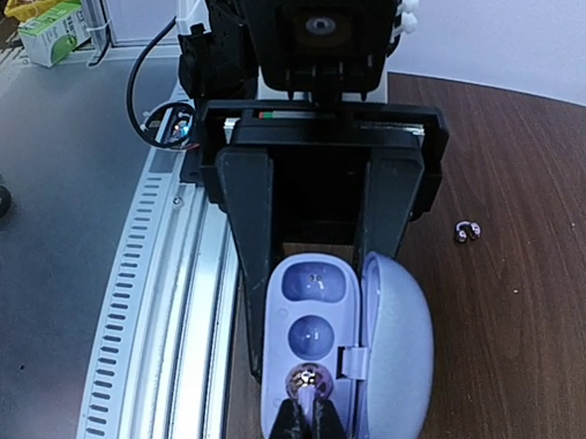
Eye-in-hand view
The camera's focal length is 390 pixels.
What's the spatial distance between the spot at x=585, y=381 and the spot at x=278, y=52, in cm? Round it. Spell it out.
forty-three centimetres
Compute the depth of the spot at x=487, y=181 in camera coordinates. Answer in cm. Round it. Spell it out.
forty-five centimetres
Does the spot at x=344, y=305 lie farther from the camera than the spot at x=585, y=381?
no
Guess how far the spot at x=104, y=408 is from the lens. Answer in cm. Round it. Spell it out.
twenty-nine centimetres
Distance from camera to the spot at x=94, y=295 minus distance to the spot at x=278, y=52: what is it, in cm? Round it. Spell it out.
twenty-five centimetres
